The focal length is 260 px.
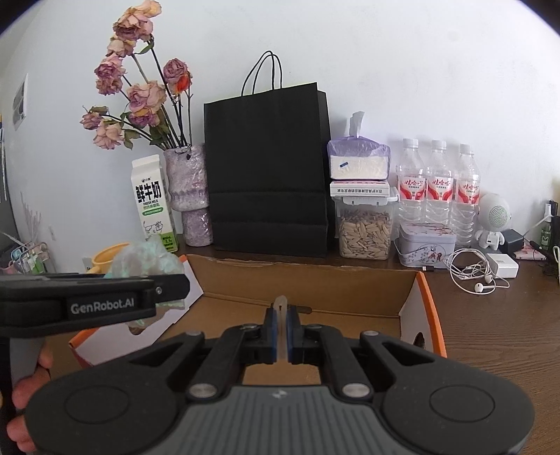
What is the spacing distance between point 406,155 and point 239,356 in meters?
0.503

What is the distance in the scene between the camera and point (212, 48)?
0.488 meters

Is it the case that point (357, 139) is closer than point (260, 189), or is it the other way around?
point (357, 139)

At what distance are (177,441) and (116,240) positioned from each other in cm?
105.6

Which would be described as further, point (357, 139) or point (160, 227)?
point (160, 227)

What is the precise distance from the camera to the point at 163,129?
18.98 inches

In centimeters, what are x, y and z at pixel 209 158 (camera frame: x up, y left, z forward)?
(19.8, 15.0, 50.6)

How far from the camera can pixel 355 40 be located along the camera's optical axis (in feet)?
1.298

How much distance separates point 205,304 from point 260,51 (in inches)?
21.69

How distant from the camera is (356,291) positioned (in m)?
0.308

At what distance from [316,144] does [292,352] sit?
39.6 cm

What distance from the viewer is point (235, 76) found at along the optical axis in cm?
50.7

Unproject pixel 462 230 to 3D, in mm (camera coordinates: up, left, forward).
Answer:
(46, -373, 442)

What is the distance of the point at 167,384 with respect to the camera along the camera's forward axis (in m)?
0.056

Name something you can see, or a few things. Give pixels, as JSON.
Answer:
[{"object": "thin pale translucent strip", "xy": [281, 308]}]

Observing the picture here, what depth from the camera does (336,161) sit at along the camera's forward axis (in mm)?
401

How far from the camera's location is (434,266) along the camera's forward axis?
410mm

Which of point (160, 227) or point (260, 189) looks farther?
point (160, 227)
